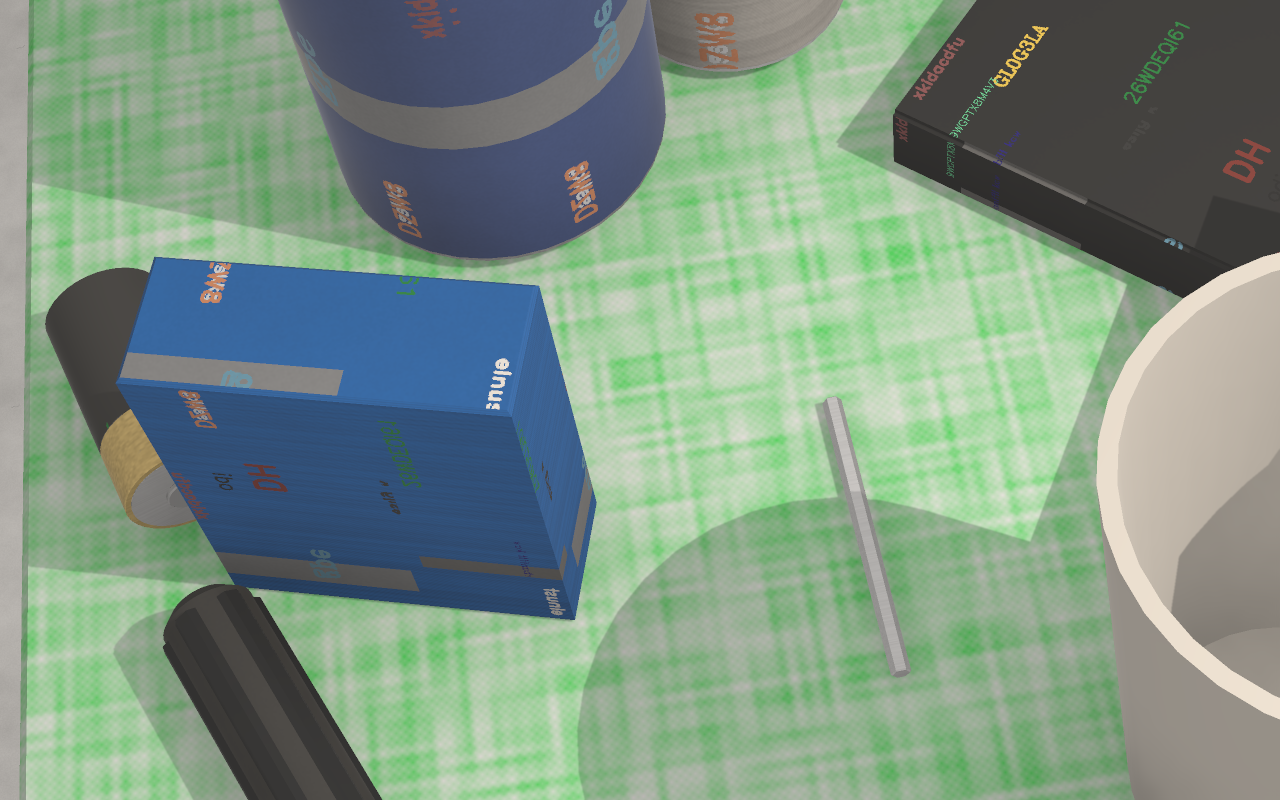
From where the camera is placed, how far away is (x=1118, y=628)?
361 mm

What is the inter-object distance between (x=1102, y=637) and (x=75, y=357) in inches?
8.42

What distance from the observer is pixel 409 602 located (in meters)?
0.47

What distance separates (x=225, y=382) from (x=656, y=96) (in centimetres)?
14.1

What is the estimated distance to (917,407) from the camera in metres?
0.48

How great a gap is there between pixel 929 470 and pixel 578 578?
0.07m

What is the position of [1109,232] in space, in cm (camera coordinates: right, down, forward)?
(9.7, -3.5, 48.1)

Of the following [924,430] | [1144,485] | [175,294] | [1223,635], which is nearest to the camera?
[1144,485]

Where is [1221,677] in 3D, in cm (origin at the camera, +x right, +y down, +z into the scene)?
(8.1, 3.8, 32.4)

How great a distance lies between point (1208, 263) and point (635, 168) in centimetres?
12.2

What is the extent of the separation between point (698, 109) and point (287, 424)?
6.06 inches

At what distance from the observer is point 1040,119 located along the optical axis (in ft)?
1.60

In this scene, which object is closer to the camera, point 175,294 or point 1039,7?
point 175,294

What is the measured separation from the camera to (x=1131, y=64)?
494 millimetres

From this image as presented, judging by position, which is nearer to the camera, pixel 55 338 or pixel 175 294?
pixel 175 294

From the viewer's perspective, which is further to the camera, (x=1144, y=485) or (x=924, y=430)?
(x=924, y=430)

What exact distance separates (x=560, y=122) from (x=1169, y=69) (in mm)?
130

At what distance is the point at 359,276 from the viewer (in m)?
0.41

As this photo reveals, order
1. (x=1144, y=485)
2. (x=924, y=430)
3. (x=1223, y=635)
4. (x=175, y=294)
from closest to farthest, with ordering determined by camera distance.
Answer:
(x=1144, y=485), (x=175, y=294), (x=1223, y=635), (x=924, y=430)

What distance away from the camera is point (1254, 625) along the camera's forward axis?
0.44 m

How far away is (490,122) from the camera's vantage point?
1.514 ft

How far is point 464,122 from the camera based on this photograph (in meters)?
0.46

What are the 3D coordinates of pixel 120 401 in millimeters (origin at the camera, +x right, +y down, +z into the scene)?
(-104, 0, 469)
